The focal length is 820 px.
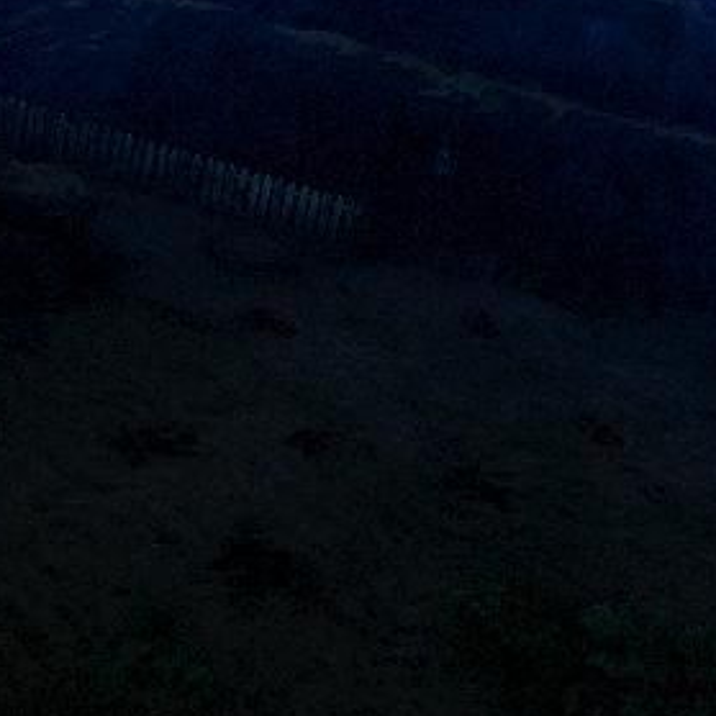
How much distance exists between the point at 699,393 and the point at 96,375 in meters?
9.21

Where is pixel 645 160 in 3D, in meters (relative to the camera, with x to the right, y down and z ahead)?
(6.57, -4.52, 18.00)

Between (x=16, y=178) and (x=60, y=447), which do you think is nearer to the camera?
(x=60, y=447)

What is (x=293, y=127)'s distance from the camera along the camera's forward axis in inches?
715

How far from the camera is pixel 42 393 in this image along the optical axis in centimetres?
818

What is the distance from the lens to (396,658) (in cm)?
587

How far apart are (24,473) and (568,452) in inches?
230

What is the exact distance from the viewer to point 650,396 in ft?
40.3

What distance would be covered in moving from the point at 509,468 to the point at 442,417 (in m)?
1.20

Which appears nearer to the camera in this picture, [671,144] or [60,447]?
[60,447]

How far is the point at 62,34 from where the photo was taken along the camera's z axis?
2195 centimetres

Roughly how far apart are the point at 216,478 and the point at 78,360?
8.55 feet

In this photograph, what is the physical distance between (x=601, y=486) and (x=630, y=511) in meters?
0.50

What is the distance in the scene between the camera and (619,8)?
822 inches

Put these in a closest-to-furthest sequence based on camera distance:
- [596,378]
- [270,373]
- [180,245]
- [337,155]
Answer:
[270,373] < [596,378] < [180,245] < [337,155]

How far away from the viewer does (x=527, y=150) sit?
17442mm

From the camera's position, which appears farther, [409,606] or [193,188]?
[193,188]

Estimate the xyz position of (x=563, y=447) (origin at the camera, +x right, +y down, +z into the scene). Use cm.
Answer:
(246, 105, 971)

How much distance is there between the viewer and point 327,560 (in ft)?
22.0

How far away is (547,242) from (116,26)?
517 inches

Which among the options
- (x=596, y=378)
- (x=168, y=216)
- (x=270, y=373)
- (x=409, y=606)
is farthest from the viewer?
(x=168, y=216)

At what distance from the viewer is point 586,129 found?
18.0 m

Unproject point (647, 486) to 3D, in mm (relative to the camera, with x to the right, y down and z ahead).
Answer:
(3349, 1457, 9340)
